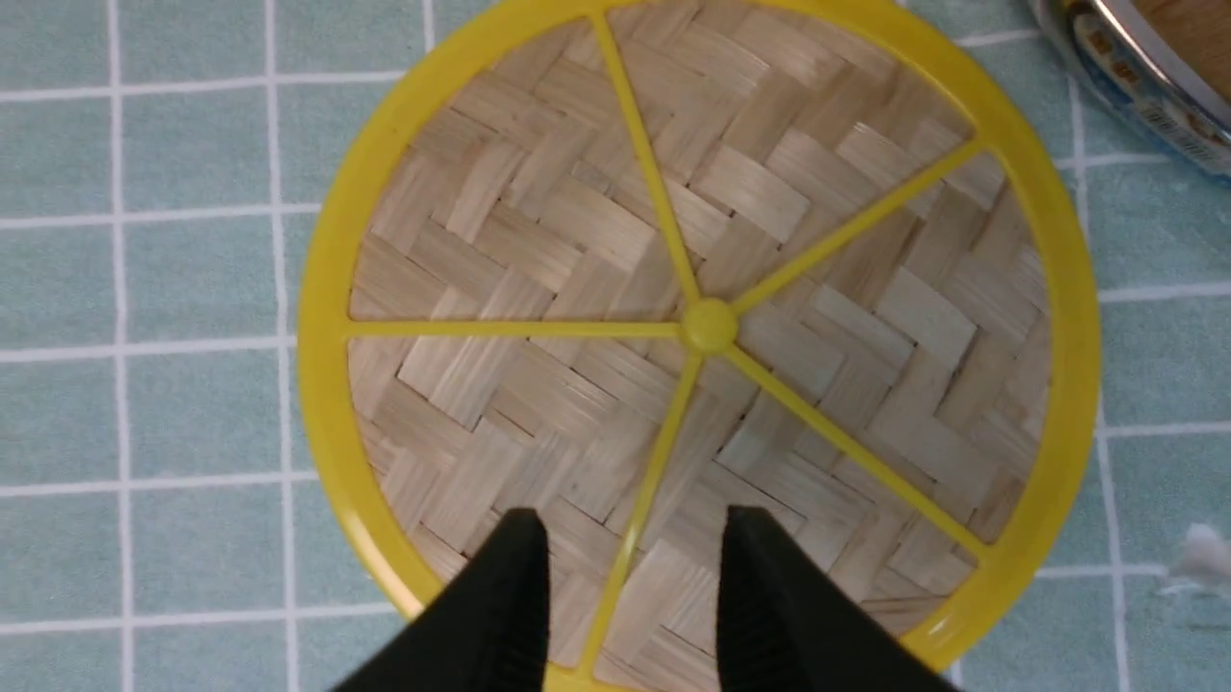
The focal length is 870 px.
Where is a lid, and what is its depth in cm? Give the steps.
Pixel: (788, 193)
Endpoints: (300, 345), (1095, 345)
Span in pixels = 1095 - 300 = 795 px
Physical span: about 21.2 cm
Depth = focal length * physical span / span in pixels = 870 * 21.2 / 795 = 23.2 cm
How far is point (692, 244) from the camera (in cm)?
21.9
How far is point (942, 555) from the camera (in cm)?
22.6
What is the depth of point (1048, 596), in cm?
24.4
